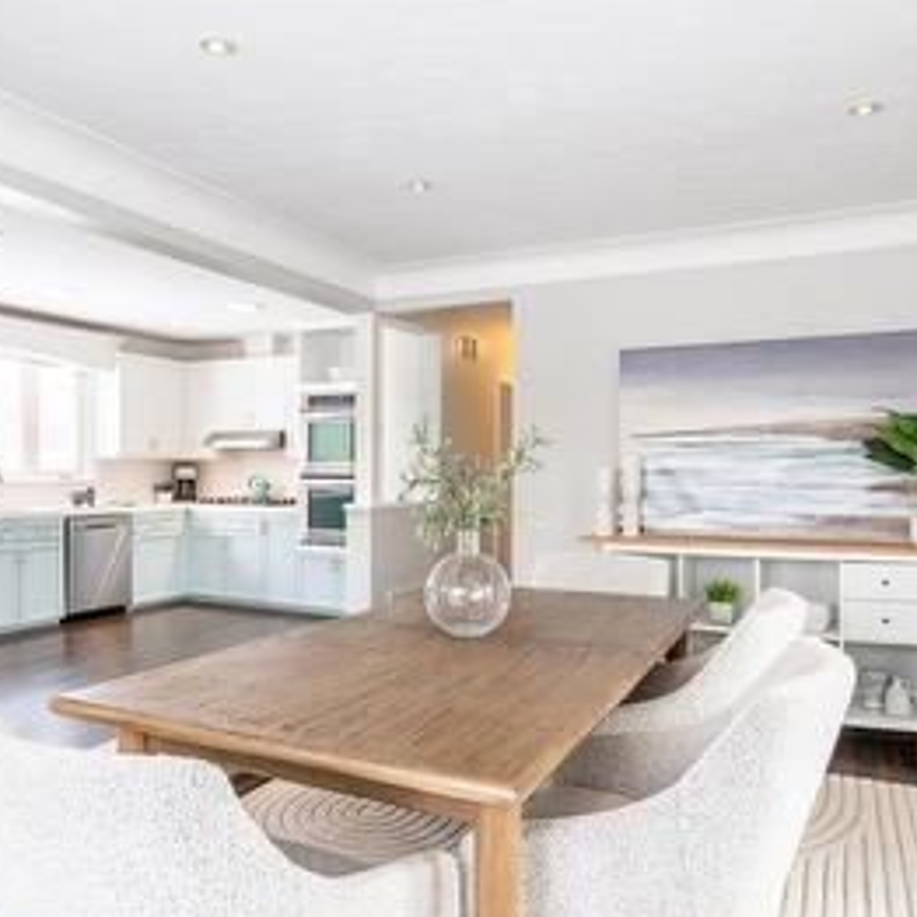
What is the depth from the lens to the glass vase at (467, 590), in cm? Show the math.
Edge pixels: (467, 529), (467, 639)
True size across the view ≈ 30.0 cm
Apparent size = 639 - 529 = 110 px
Focal length ≈ 780 px
Depth = focal length × true size / apparent size = 780 × 30.0 / 110 = 212.7 cm
